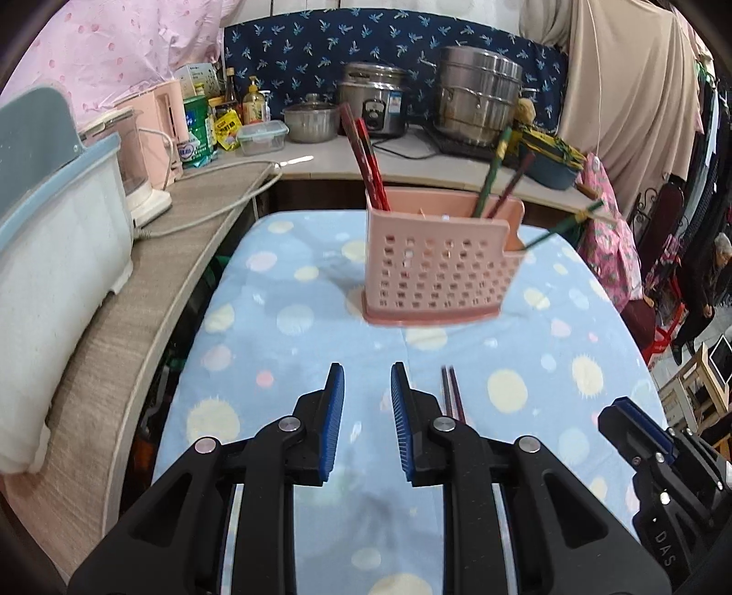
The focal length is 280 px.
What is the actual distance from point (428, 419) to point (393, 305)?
9.33 inches

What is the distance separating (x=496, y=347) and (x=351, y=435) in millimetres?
199

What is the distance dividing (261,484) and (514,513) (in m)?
0.063

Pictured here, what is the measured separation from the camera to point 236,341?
0.305 meters

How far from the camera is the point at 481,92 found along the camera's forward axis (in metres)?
0.601

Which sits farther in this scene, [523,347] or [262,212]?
[262,212]

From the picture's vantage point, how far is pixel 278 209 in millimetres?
757

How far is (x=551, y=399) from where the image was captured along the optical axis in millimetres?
262

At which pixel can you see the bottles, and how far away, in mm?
(254, 103), 757 mm

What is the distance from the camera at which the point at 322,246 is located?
0.440 meters

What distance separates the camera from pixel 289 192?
716 mm

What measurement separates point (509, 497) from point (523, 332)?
32.5 cm

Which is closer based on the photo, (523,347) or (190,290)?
(190,290)

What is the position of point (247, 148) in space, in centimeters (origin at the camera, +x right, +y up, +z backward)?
(-33.2, 41.0, -65.1)

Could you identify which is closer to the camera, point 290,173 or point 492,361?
point 492,361

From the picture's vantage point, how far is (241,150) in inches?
28.23

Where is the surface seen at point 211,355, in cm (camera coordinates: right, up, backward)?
(-18.1, -6.8, -28.8)

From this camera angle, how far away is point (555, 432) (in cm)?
23.3
